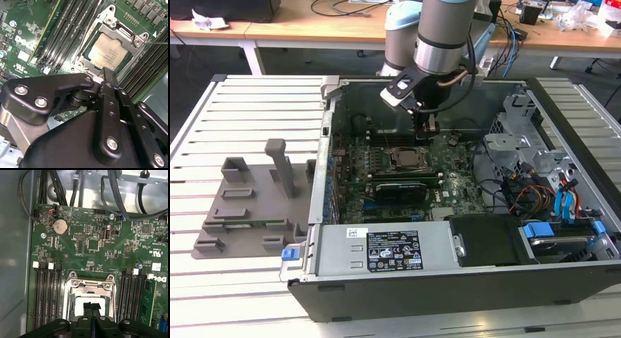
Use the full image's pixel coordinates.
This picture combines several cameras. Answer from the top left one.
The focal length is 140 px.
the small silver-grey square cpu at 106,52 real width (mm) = 44
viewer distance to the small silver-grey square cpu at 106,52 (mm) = 186
